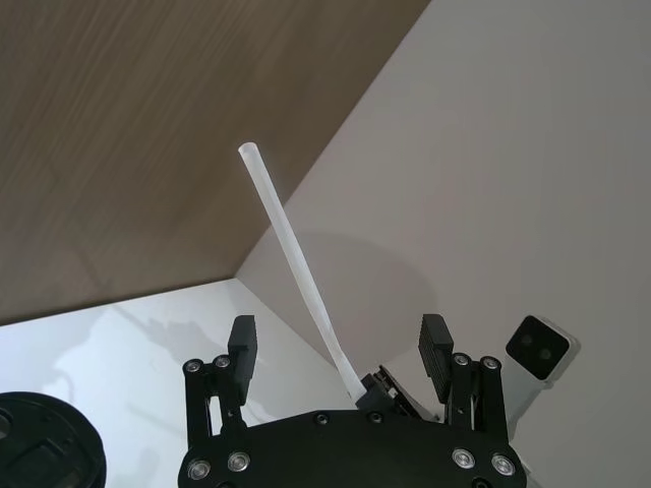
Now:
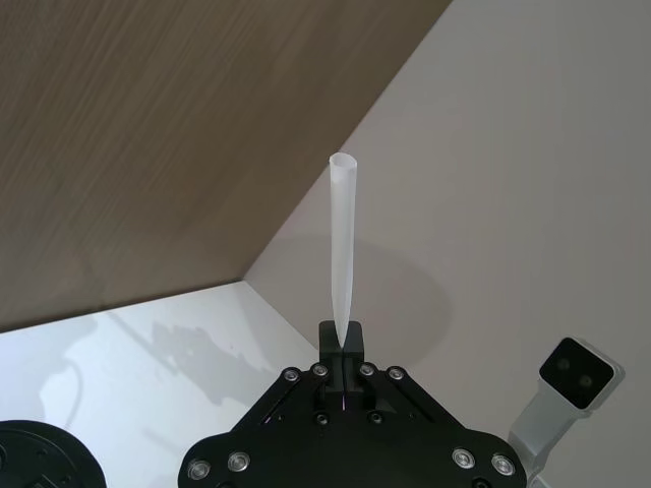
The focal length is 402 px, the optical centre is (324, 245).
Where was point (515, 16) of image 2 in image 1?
[488, 18]
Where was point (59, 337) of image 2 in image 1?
[58, 329]
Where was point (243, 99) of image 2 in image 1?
[228, 101]
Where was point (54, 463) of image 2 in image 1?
[56, 428]
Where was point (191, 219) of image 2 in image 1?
[182, 216]
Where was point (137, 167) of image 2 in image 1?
[129, 166]
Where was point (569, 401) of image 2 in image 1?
[531, 373]
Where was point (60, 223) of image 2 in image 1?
[57, 220]
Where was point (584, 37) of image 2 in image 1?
[553, 36]
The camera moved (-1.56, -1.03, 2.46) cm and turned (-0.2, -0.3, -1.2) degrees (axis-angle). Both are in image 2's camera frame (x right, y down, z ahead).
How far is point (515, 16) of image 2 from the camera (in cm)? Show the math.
Match in image 1: (488, 18)
Lens distortion: small
With the camera's turn undone = (488, 18) rotated by (0.2, 0.3, 1.2) degrees = (496, 19)
Shift in x = 496 − 515 = -19 px
Pixels from centre = 496 − 324 = 172 px
Depth = (focal length × move right − pixels from centre × move ahead) ÷ shift = (402 × (-1.56) − 172 × 2.46) ÷ (-19) = (-627.12 − 423.12) ÷ (-19) = -1050.24 ÷ (-19) = 55.3 cm
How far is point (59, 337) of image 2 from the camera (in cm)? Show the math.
Match in image 1: (58, 329)
Lens distortion: small
With the camera's turn undone = (58, 329) rotated by (0.2, 0.3, 1.2) degrees = (60, 322)
Shift in y = 322 − 337 = -15 px
Pixels from centre = 322 − 245 = 77 px
Depth = (focal length × move down − pixels from centre × move ahead) ÷ shift = (402 × (-1.03) − 77 × 2.46) ÷ (-15) = (-414.06 − 189.42) ÷ (-15) = -603.48 ÷ (-15) = 40.2 cm
